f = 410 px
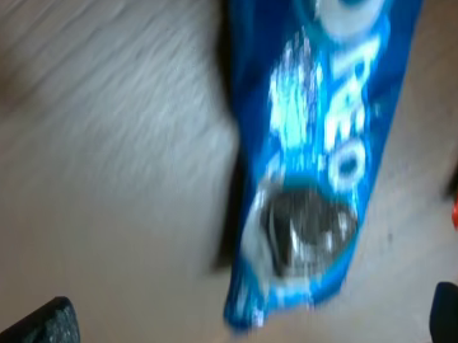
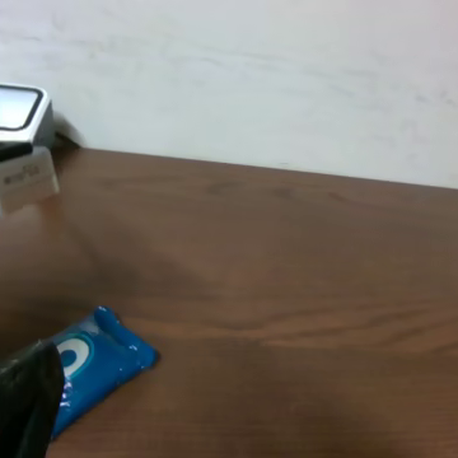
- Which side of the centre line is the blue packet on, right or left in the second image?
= left
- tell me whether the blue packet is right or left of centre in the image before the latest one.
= right
